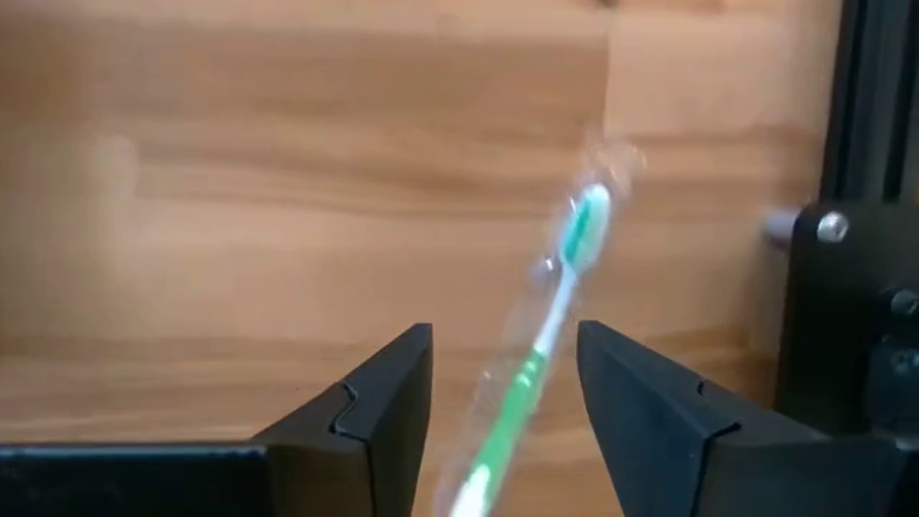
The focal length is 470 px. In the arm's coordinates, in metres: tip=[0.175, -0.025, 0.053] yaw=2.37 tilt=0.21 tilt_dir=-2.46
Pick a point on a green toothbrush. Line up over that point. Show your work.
Green toothbrush: pixel (553, 323)
Spot straight below the gripper: (492, 278)
Offset right in the picture ≈ 0.024 m
Offset up in the picture ≈ -0.017 m
Picture right, in the arm's axes = (cos(yaw), sin(yaw)) = (cos(2.37), sin(2.37)) = (-0.717, 0.697)
Picture up, in the arm's axes = (-sin(yaw), cos(yaw)) = (-0.697, -0.717)
Move = offset right · picture right + offset up · picture up = 0.024 · (-0.717, 0.697) + (-0.017) · (-0.697, -0.717) = (-0.005, 0.029) m
New position = tip + move = (0.175, -0.025) + (-0.005, 0.029) = (0.170, 0.004) m
Length of the move = √((-0.005)² + 0.029²) = 0.029 m
Lined up before moving (within 0.02 m)? 0.029 ≥ 0.02, so no
